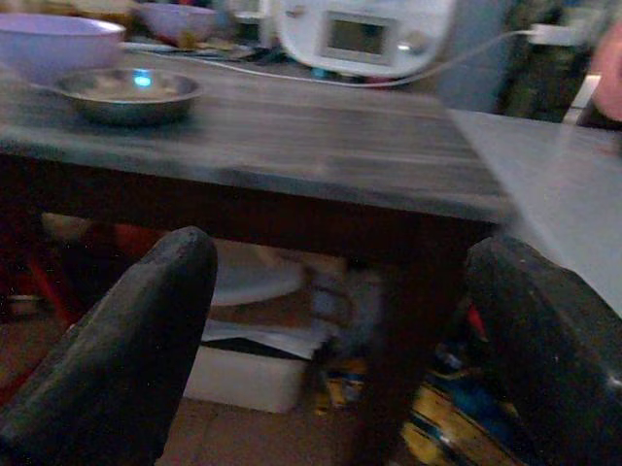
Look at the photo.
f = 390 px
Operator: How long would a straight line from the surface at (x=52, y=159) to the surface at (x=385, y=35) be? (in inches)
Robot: 19.8 in
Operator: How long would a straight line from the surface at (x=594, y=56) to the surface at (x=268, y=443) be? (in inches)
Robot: 34.3 in
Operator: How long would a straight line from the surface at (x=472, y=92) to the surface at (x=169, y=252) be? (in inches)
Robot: 34.1 in
